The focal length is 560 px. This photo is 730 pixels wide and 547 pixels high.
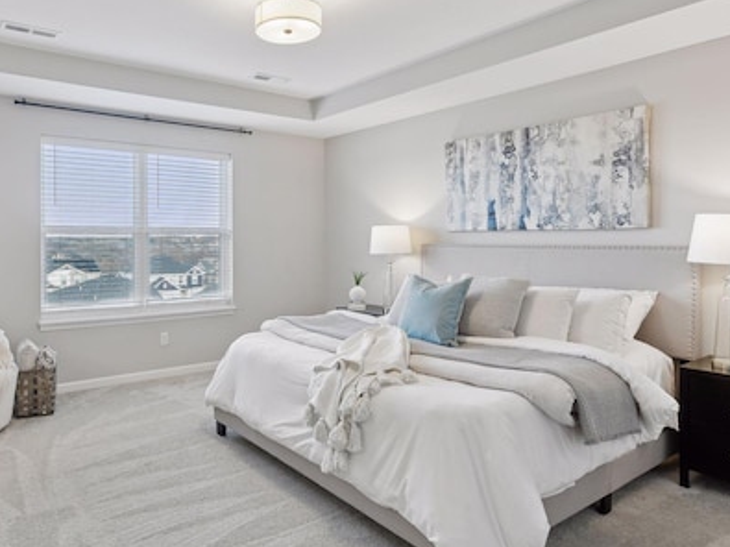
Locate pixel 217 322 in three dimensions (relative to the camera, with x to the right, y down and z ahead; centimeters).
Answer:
(-145, 47, 535)

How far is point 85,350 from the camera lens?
4.47 metres

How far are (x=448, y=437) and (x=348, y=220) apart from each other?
3903mm

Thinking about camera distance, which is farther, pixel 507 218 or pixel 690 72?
pixel 507 218

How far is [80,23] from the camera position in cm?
315

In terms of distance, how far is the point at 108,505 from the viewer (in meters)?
2.63

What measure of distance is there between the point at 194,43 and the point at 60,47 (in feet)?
3.10

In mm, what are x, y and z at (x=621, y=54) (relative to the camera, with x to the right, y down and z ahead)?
(1527, -1341, 3671)

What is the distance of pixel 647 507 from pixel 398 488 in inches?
56.9

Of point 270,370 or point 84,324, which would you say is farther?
point 84,324

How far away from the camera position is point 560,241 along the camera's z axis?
4230 mm

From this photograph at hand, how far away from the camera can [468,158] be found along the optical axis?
15.3ft

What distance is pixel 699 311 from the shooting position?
3629mm

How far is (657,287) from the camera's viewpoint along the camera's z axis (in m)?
3.77

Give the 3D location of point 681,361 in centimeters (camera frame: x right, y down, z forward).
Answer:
(181, 50, 367)

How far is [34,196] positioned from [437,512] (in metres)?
3.81

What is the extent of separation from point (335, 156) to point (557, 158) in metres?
2.50

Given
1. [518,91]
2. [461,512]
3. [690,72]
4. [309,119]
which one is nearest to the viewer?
[461,512]

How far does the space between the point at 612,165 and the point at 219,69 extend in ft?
9.31

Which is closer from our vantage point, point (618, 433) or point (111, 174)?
point (618, 433)

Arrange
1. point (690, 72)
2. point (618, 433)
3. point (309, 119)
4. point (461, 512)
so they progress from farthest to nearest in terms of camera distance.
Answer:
1. point (309, 119)
2. point (690, 72)
3. point (618, 433)
4. point (461, 512)

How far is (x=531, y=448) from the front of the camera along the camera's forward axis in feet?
7.61

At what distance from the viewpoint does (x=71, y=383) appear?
14.4 feet
